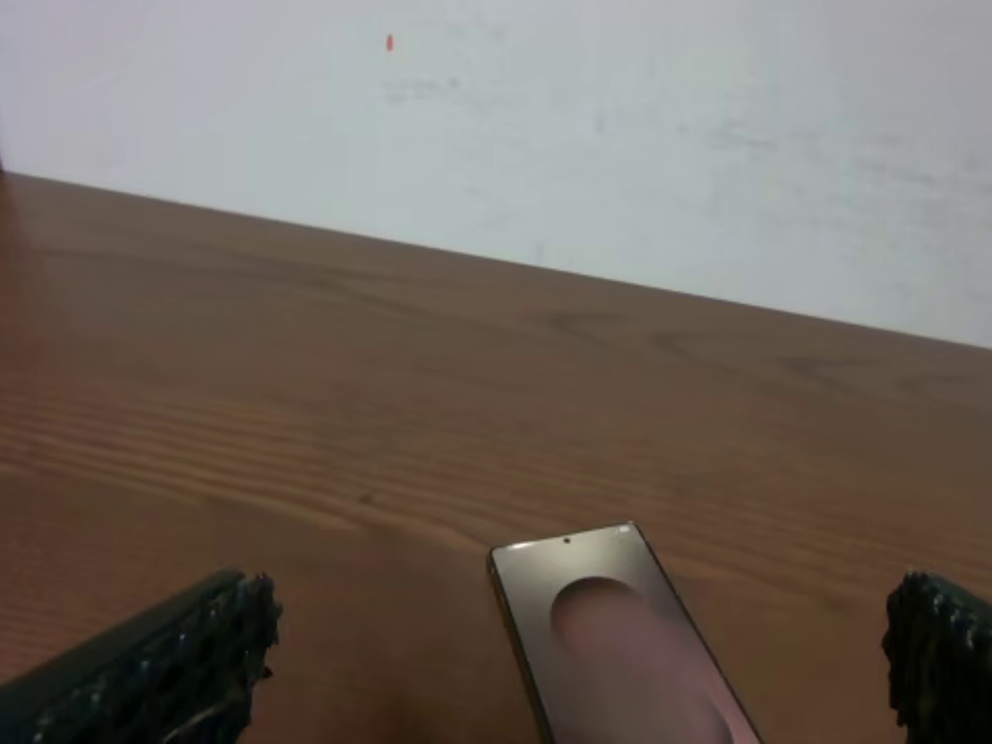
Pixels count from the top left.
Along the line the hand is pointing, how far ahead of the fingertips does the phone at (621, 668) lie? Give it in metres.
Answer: Estimated 0.122 meters.
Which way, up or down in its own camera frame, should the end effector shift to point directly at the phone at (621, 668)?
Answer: That's a move down.
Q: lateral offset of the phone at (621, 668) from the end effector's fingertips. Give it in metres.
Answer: Estimate: 0.016 meters to the right.
